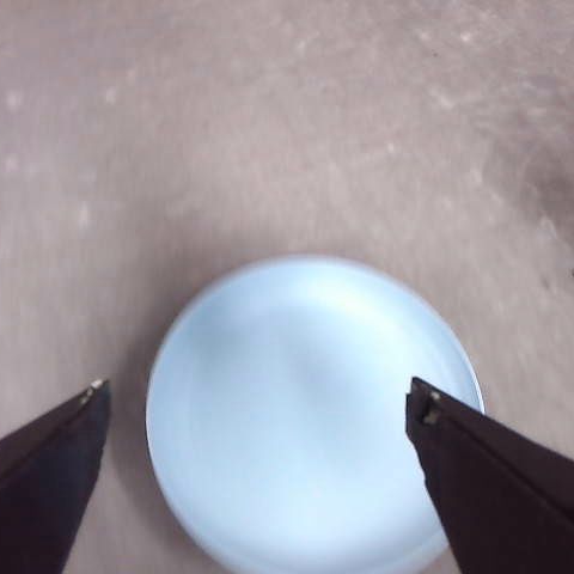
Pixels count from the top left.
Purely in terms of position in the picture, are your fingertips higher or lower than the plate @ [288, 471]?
In the picture, the fingertips appear higher than the plate @ [288, 471].
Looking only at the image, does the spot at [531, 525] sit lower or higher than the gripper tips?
In the image, the spot at [531, 525] appears lower than the gripper tips.
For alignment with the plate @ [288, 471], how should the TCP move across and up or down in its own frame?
It's 18 mm right and 147 mm down in the gripper's frame.
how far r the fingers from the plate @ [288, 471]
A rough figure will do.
213 mm in a straight line.
